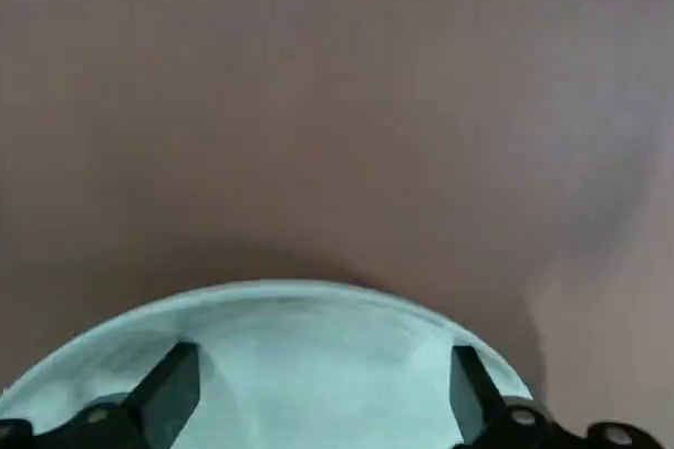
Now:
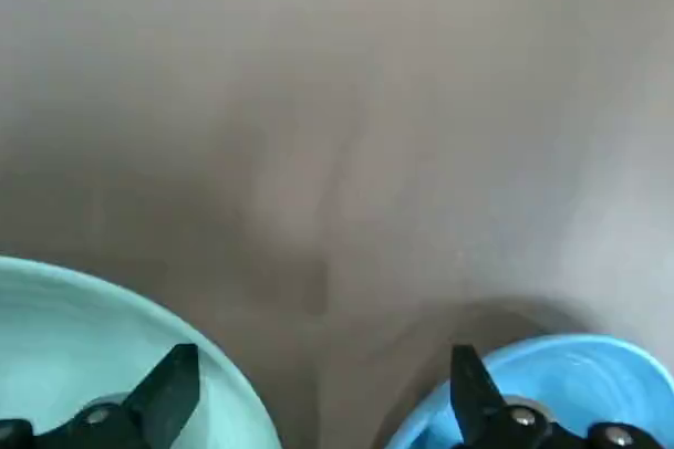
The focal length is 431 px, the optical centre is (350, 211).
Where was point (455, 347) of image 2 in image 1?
on the gripper
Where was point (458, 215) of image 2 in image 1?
out of view
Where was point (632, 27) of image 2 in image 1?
out of view
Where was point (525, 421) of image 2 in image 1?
on the gripper
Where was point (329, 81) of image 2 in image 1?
out of view
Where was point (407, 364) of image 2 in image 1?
out of view
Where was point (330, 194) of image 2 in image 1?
out of view
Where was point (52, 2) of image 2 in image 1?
out of view
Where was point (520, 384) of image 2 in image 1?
out of view
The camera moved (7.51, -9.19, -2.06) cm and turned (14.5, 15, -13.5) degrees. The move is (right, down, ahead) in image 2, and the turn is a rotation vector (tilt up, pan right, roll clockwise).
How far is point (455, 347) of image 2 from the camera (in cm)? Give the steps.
Match in image 1: it moves with the camera, so can't triangulate
Depth by eye ≈ 13.6 cm
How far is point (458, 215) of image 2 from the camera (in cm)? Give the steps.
Match in image 1: out of view, so can't triangulate
Depth by eye ≈ 18.3 cm
